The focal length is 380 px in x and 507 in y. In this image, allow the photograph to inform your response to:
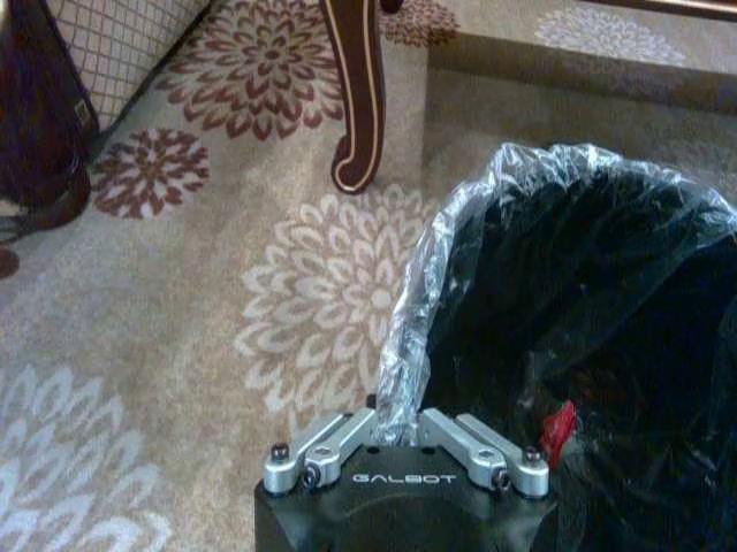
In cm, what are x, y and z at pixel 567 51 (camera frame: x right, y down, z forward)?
(57.7, -50.2, 109.6)

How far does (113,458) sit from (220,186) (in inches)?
15.43

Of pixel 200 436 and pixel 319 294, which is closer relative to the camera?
pixel 200 436

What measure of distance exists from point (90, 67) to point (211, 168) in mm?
226

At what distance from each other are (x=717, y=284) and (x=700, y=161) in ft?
2.915

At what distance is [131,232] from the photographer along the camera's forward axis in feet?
2.081

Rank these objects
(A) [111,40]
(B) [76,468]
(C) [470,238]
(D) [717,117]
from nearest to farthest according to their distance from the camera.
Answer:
1. (C) [470,238]
2. (B) [76,468]
3. (A) [111,40]
4. (D) [717,117]

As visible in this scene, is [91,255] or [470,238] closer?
[470,238]

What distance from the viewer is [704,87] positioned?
1.030 meters

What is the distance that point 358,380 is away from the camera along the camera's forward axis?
1.717 feet

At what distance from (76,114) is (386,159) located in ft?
1.798

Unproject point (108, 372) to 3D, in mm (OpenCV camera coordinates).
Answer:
(-360, 98, 505)

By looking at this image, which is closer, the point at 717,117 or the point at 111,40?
the point at 111,40

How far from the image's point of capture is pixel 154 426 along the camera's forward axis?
0.472 metres

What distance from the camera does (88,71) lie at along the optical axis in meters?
0.644

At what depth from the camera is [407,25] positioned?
3.647 feet

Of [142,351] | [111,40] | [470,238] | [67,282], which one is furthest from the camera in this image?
[111,40]

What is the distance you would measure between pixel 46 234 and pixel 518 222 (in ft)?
2.462

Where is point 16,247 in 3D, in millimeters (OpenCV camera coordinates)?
(-576, -35, 601)

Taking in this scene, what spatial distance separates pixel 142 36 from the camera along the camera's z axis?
0.769 m

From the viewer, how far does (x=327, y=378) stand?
1.712ft

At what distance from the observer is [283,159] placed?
0.758 metres

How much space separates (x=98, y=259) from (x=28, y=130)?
161 mm
